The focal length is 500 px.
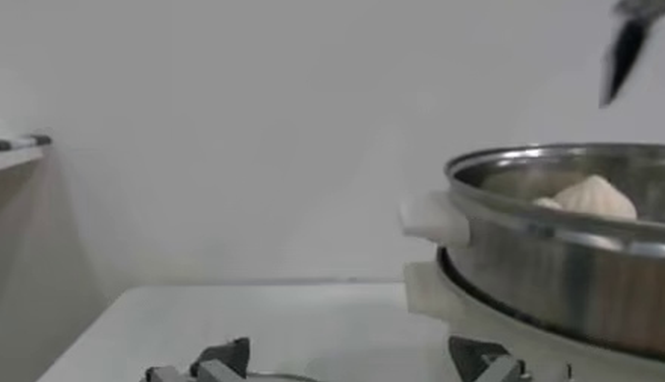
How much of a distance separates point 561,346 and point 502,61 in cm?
45.1

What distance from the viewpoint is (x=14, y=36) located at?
65.0cm

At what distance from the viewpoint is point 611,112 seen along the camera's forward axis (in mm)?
652

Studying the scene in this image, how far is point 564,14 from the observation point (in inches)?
24.71

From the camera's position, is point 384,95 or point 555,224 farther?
point 384,95

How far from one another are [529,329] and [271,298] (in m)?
0.434

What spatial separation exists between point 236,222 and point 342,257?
15.8 centimetres

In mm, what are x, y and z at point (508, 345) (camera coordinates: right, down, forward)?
(112, 98, 310)

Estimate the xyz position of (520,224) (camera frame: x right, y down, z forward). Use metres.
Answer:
(0.108, 0.019, 0.286)

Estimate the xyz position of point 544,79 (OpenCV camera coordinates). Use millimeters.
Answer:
(270, -141, 645)

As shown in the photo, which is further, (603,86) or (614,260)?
(603,86)

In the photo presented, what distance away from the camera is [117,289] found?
2.376 feet

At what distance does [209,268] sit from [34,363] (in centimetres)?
33.5

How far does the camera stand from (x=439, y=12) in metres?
0.632

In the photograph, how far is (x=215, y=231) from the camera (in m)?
0.704

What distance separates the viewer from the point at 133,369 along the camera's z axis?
20.05 inches

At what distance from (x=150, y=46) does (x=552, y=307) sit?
57.5 centimetres

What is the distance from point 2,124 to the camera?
67.5 centimetres

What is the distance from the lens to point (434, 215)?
0.347m

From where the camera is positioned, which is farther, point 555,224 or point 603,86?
point 603,86

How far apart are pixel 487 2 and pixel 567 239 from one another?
0.448 metres
